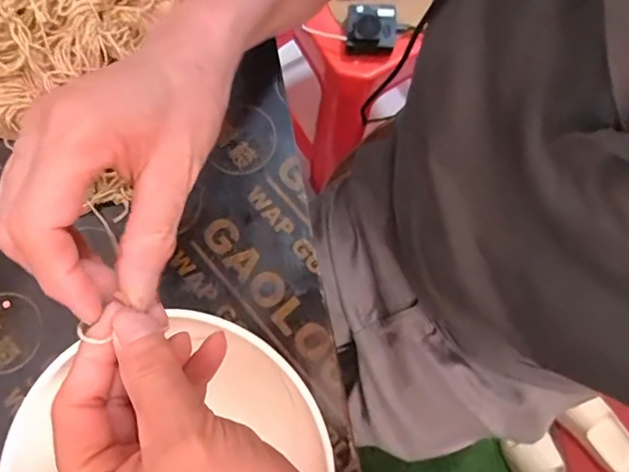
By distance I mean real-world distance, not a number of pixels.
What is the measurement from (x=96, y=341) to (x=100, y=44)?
9.93 inches

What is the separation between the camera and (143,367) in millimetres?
207

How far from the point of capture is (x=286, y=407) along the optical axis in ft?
1.232

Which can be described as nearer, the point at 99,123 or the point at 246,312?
the point at 99,123

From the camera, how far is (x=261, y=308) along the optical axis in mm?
391

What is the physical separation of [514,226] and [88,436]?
0.315 m

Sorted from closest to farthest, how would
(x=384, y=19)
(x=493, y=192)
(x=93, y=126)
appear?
(x=93, y=126)
(x=493, y=192)
(x=384, y=19)

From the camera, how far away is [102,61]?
370 millimetres

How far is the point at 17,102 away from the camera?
38.1 centimetres

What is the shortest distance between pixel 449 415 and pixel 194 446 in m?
0.479

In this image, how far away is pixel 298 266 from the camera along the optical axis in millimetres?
400

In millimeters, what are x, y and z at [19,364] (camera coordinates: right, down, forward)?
(-232, 102, 375)

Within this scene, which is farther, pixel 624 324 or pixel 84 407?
pixel 624 324

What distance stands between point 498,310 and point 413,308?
0.519ft

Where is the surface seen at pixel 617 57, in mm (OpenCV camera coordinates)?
(136, -81, 229)

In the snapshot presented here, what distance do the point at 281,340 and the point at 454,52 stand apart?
0.259m

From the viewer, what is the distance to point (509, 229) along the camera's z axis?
0.382m

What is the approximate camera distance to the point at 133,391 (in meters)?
0.203

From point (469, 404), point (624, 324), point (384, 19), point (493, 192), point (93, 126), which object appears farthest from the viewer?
point (384, 19)

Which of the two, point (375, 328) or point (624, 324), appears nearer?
point (624, 324)

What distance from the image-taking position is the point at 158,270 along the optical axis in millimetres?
234

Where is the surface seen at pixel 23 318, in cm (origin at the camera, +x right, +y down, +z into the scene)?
(-23.5, 6.7, 38.4)

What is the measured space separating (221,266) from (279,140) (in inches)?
4.65
